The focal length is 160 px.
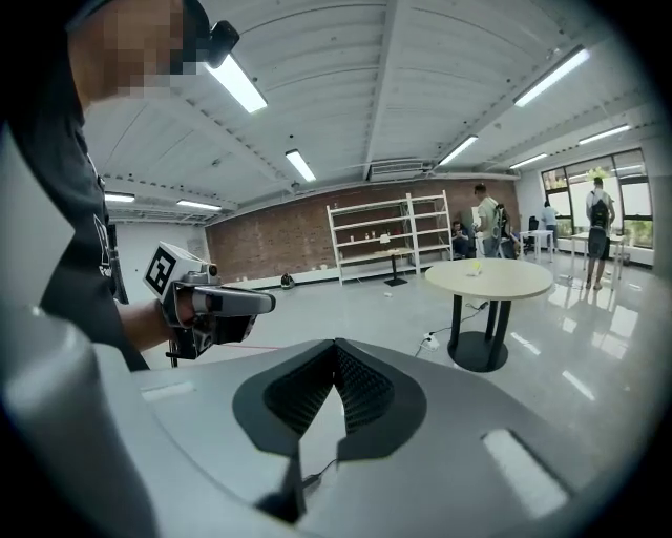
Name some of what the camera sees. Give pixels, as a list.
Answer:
- table (487, 277)

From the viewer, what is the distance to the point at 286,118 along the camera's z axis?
165.5 centimetres

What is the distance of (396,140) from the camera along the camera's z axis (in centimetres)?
253.5

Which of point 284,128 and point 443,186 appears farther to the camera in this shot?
point 443,186

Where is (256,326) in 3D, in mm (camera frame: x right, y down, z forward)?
(-1340, 1089, 2427)

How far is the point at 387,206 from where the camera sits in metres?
4.131

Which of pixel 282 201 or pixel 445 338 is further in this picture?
pixel 282 201

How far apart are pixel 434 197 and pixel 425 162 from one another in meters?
0.951

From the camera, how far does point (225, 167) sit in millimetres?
2405

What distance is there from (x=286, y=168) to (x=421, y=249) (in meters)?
3.675

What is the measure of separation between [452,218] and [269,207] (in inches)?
218.08

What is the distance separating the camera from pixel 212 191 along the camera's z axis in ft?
10.379

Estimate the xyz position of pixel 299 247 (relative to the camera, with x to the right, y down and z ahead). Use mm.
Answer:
(-1073, -427, 4632)

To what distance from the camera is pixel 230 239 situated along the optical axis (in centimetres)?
481.4

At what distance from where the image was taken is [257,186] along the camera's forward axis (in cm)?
372.3

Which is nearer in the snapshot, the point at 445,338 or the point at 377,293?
the point at 445,338

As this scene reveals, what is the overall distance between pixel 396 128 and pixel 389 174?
1521 millimetres

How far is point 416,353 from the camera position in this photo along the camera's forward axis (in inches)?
50.61
